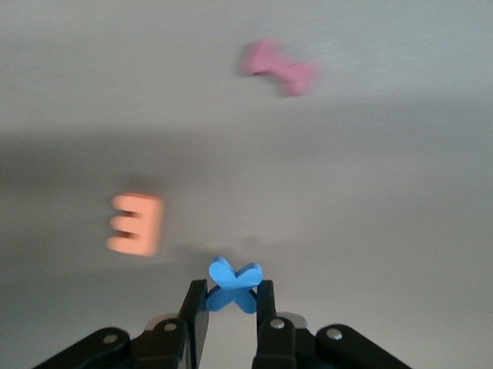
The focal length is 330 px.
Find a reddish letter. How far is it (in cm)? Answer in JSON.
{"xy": [139, 224], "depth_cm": 17.3}
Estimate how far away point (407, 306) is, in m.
0.210
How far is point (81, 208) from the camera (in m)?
0.176
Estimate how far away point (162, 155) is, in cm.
17.4
